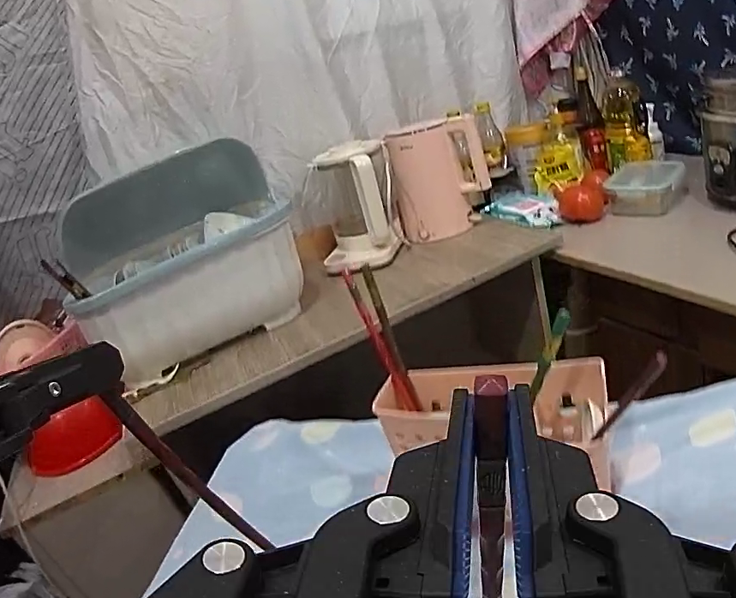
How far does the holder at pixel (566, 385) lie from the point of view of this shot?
41.3 cm.
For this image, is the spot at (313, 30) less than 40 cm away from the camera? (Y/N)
N.
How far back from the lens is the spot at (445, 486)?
8.6 cm.
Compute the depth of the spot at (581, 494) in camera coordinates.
7.8 cm.
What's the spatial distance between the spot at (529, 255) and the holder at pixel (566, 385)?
50.7 cm.
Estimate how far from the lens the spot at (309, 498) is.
56.1 cm.
